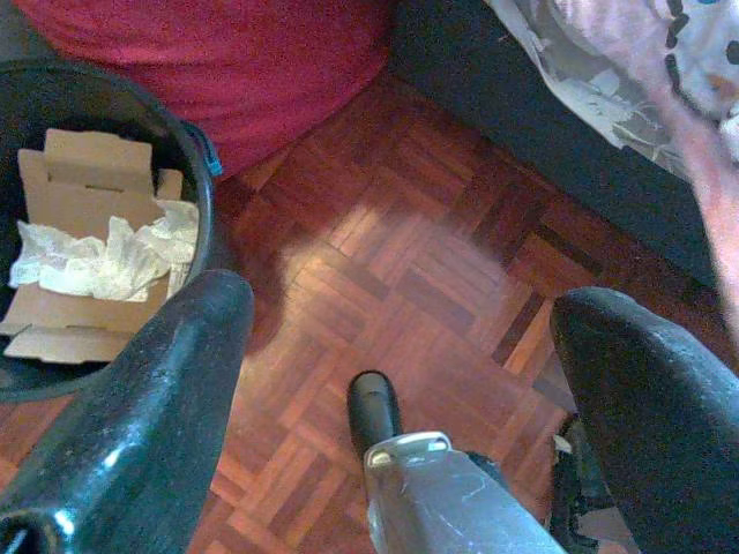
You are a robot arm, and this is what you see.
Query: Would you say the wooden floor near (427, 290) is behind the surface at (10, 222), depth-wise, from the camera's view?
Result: yep
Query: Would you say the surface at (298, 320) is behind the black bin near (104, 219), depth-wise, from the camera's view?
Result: yep
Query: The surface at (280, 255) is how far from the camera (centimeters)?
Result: 68.1 centimeters, roughly.
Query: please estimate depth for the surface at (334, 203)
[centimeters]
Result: 69.7 centimeters, roughly.
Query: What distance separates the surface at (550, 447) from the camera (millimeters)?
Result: 671 millimeters or so.
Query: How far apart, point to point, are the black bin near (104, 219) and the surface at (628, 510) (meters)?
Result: Close to 0.550 meters.
